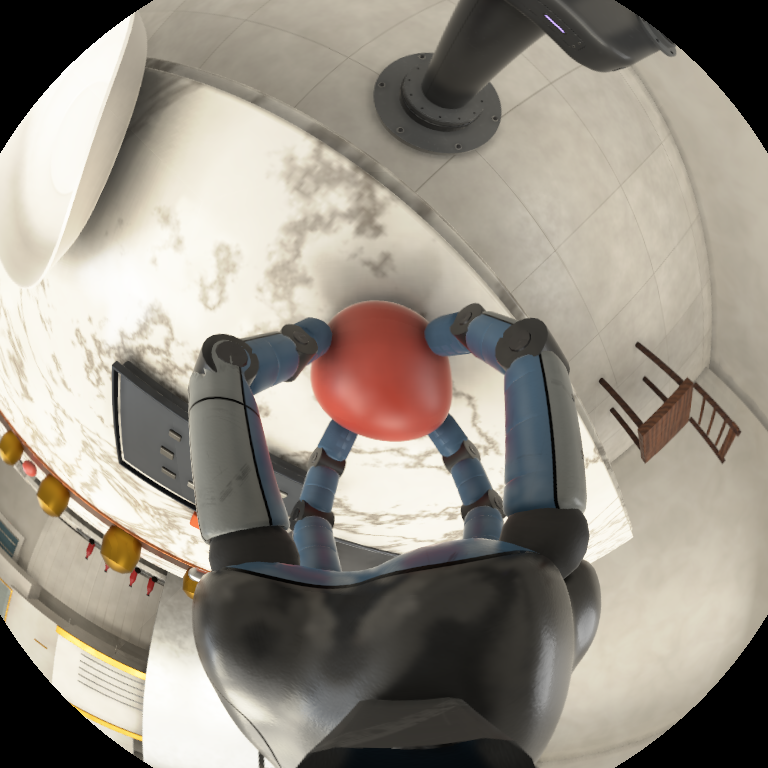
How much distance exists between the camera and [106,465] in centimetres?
25.6

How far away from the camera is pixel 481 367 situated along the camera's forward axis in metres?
0.175

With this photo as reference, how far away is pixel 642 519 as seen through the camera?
4.668 feet

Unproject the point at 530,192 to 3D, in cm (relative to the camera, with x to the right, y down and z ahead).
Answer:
(60.3, -78.8, 79.8)

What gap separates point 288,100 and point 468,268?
1.160 meters

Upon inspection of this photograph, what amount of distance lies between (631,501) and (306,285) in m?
3.042

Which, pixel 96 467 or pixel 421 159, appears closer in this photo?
pixel 96 467

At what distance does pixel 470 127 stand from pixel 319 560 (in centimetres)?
118.7

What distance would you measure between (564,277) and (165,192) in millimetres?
1402

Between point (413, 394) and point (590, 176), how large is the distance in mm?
1446

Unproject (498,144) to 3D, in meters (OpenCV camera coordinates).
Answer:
(0.446, -0.933, 0.689)

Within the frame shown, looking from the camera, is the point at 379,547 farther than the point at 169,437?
Yes

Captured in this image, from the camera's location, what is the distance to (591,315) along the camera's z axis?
1.119 metres

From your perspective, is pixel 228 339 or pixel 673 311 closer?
pixel 228 339

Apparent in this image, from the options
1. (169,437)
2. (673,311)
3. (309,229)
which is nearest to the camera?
(309,229)

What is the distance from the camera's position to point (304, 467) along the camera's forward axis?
0.232 metres

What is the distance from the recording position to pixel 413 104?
20.79 inches

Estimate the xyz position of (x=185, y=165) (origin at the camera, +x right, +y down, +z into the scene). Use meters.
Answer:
(-0.113, -0.124, 0.087)

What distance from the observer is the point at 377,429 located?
0.124 metres

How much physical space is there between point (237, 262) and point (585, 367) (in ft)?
5.781

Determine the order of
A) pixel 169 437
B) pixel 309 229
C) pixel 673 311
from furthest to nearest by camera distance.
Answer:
pixel 673 311
pixel 169 437
pixel 309 229

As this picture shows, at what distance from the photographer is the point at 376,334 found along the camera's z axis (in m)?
0.113

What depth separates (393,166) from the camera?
2.516 feet
